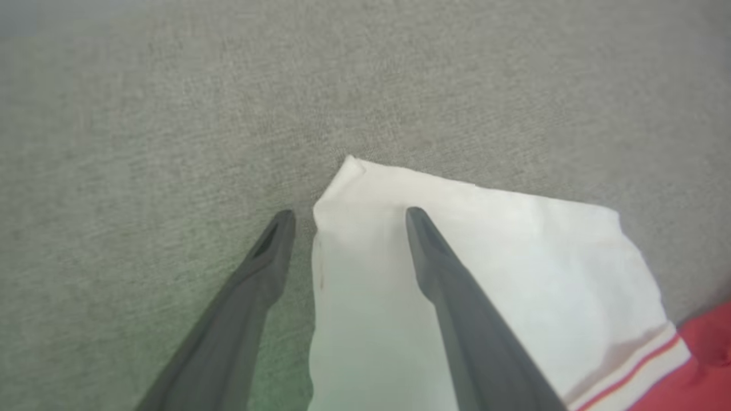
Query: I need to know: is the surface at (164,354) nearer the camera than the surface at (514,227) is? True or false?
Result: true
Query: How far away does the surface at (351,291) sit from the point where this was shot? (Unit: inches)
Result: 4.4 inches
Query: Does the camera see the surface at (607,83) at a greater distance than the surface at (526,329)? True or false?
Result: true
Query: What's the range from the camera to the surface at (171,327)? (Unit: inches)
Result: 4.1 inches
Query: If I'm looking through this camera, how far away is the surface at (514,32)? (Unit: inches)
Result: 6.5 inches
